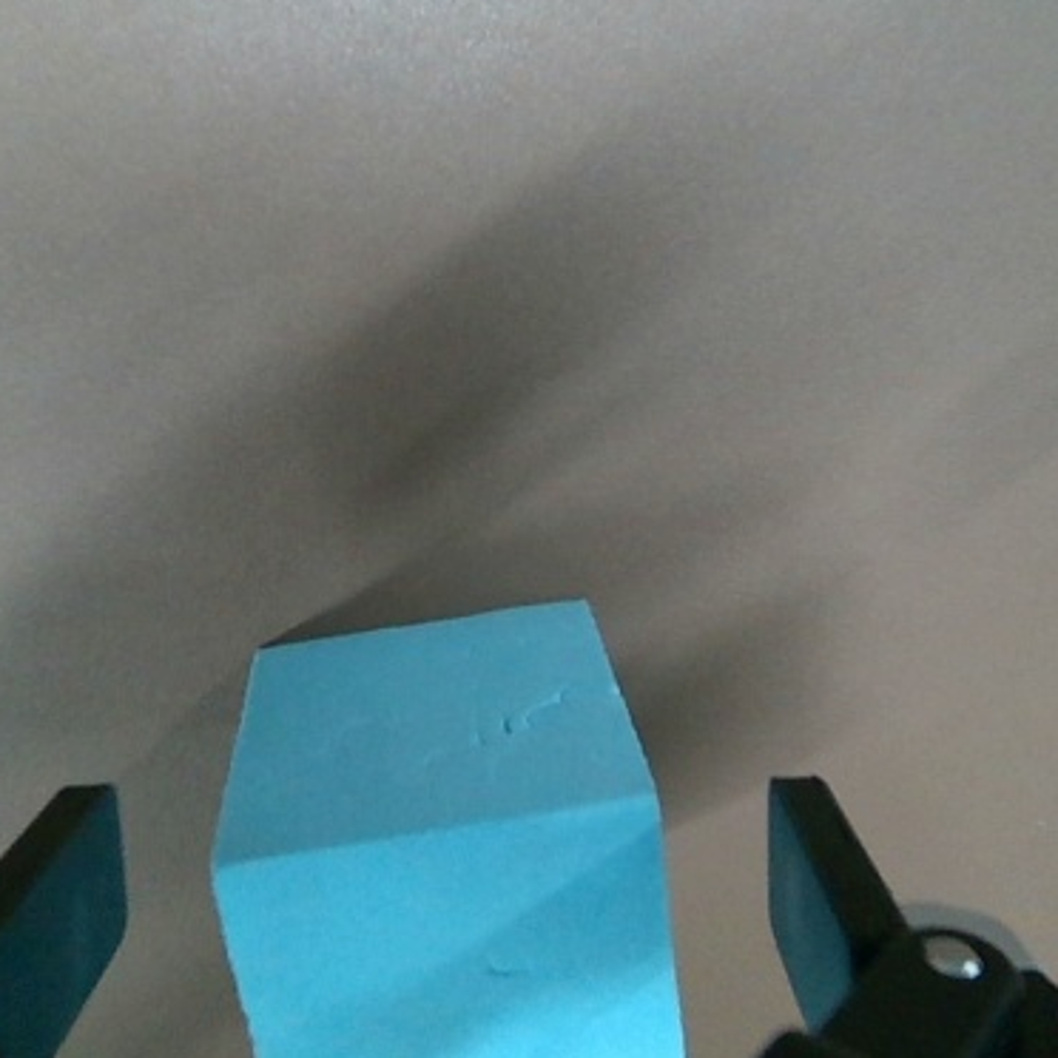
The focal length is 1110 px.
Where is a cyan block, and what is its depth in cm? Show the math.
Location: (442, 851)
Endpoints: (213, 877), (660, 833)
Size in the image = √((660 − 213)² + (877 − 833)²) = 449 px
Actual size ≈ 6.0 cm
Depth = focal length × actual size / size in the image = 1110 × 6.0 / 449 = 14.8 cm
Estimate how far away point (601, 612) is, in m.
0.20
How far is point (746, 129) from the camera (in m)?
0.18
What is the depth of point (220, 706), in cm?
19.9
